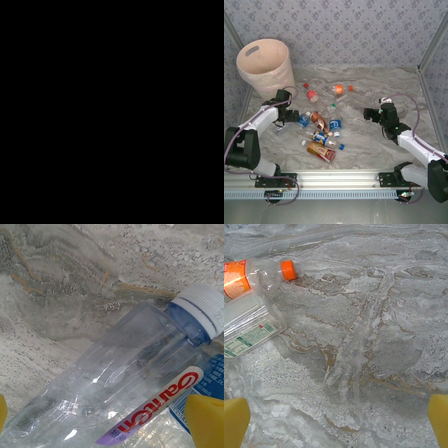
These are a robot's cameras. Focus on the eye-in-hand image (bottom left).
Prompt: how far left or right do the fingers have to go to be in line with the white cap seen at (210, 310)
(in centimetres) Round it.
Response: right 6 centimetres

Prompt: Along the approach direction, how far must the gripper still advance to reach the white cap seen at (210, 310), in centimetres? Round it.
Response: ~2 centimetres

